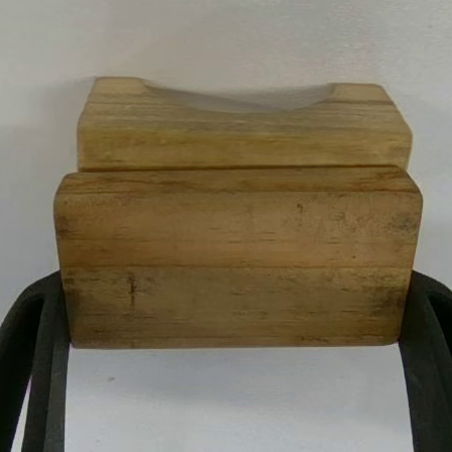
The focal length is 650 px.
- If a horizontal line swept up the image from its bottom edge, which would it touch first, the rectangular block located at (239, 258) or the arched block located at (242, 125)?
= the rectangular block
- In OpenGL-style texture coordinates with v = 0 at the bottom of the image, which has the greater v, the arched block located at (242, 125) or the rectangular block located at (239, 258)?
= the arched block
